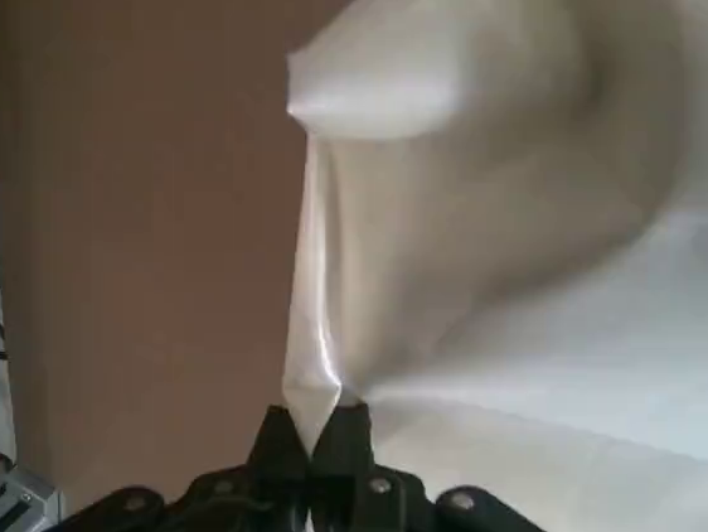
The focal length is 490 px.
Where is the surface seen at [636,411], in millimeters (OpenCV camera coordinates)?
(94, 48, 160)

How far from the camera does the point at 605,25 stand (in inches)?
4.79

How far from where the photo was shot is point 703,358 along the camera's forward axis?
147mm

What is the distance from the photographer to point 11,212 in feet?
0.78

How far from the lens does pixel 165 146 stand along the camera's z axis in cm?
18.7

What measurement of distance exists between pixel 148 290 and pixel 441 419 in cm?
14.4

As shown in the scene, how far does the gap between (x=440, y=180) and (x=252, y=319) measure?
4.08 inches

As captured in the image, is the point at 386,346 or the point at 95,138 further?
the point at 95,138

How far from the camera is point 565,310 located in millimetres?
151

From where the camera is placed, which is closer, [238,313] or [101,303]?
[238,313]

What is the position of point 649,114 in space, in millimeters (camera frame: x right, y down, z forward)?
(76, -39, 126)

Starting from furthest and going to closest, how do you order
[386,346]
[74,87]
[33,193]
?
[33,193]
[74,87]
[386,346]

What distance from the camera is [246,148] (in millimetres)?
174

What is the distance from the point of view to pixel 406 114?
143 mm

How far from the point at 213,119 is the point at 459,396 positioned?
131 mm

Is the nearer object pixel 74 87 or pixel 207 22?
pixel 207 22

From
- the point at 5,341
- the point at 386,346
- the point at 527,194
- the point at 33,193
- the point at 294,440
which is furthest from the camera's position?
the point at 5,341

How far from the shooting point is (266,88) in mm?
161

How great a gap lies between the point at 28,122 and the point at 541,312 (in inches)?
8.70

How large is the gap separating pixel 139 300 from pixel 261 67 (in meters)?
0.13

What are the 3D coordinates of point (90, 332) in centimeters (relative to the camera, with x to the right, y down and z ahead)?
(-14.1, 3.5, 25.6)

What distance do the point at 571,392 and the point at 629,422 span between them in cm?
2.3

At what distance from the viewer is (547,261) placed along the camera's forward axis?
0.15m
